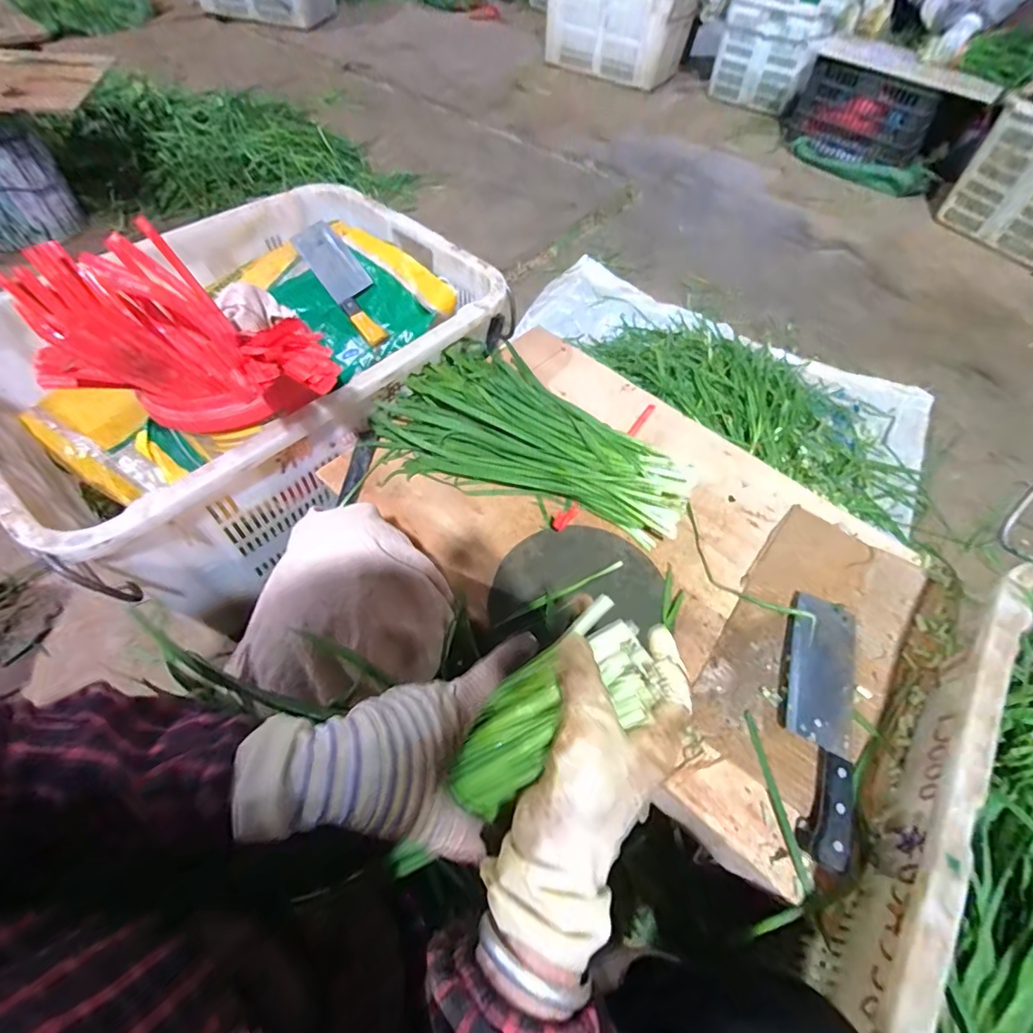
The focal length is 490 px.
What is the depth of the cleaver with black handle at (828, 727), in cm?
51.1
